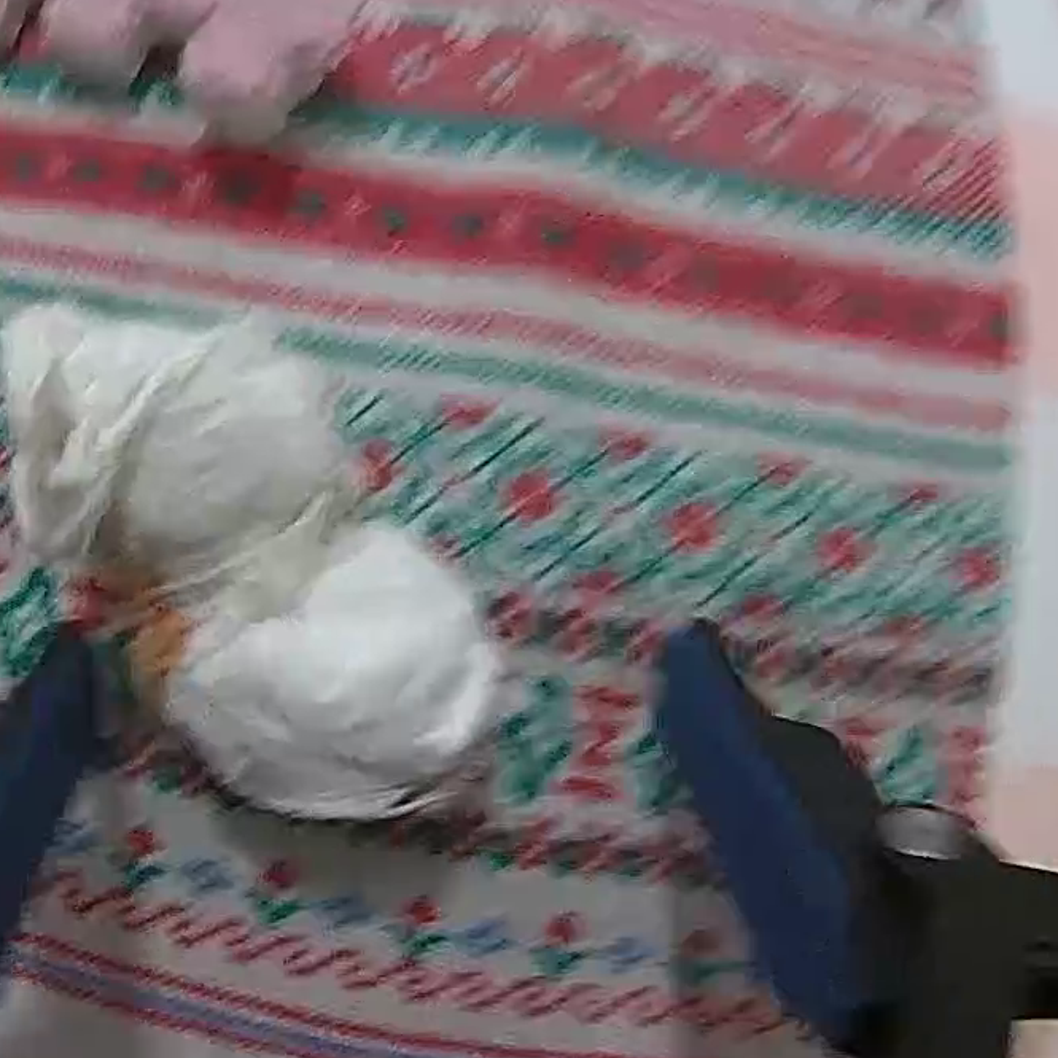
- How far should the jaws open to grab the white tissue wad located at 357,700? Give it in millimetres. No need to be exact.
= 32
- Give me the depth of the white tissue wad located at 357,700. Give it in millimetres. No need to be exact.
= 95
